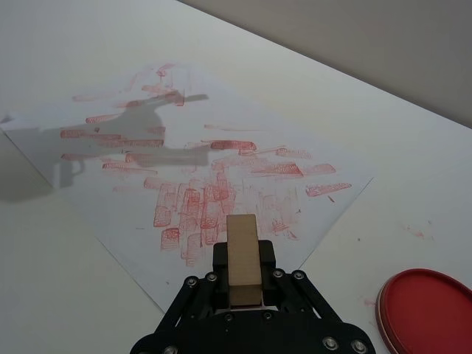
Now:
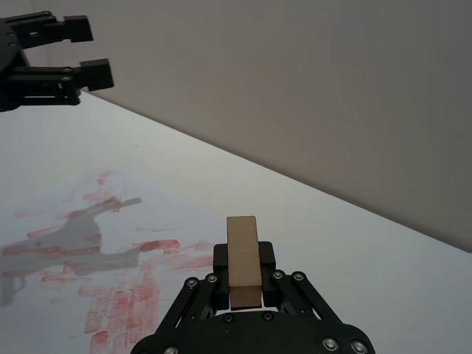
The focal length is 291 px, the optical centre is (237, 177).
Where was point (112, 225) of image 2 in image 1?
[177, 119]
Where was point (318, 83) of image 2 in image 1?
out of view
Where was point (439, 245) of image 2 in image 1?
out of view
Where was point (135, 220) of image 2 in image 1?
[202, 117]
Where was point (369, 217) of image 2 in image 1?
out of view
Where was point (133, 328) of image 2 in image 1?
[208, 229]
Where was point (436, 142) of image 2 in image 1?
out of view
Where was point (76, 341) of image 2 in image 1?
[145, 233]
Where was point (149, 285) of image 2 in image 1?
[223, 186]
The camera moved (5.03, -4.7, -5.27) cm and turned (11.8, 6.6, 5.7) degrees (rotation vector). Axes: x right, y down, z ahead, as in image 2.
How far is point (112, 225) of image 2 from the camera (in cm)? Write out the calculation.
Same point in image 1: (177, 119)
Lens distortion: small
With the camera's turn undone = (177, 119) rotated by (-11.8, -6.6, -5.7) degrees = (140, 187)
Disparity in y = 187 − 225 = -38 px
Pixels from centre = 187 − 177 = 10 px
Depth = (focal length × move down − pixels from centre × move ahead) / disparity = (291 × (-4.7) − 10 × (-5.27)) / (-38) = (-1367.7 − (-52.7)) / (-38) = -1315 / (-38) = 34.6 cm
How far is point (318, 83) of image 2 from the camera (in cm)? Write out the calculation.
Same point in image 1: out of view, so can't triangulate
Depth ≈ 37.2 cm
